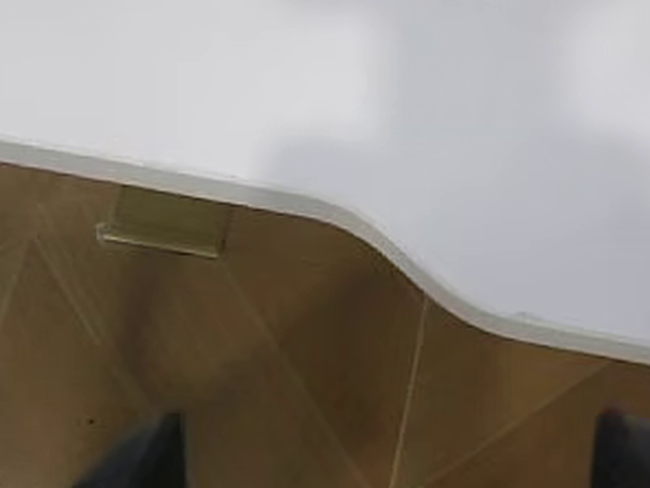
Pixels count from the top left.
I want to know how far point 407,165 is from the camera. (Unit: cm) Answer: 31.2 cm or so.
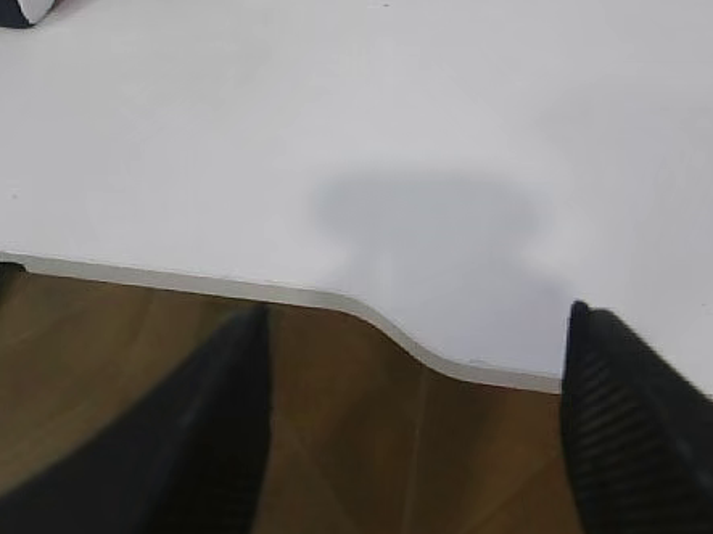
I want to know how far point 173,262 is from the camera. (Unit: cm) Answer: 35.7 cm or so.
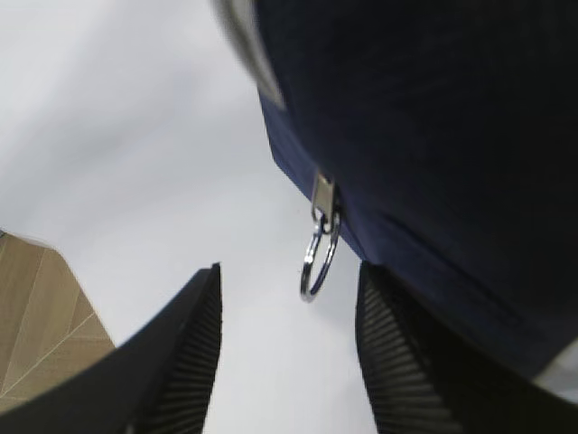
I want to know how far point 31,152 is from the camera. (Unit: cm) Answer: 29.4 cm or so.
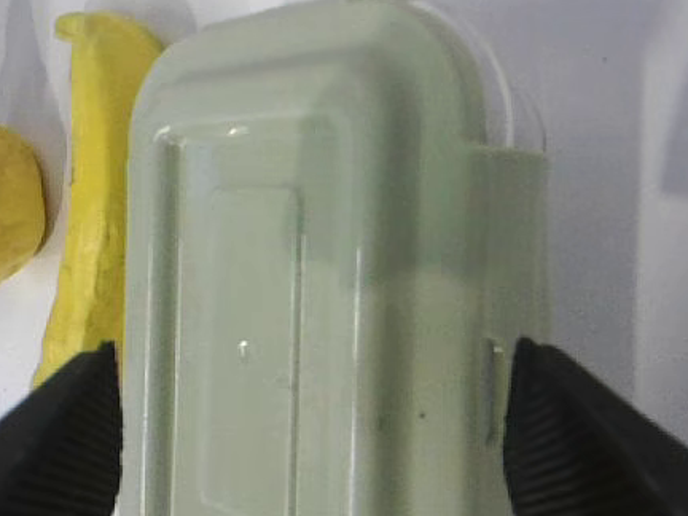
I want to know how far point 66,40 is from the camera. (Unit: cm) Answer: 29.6 cm or so.
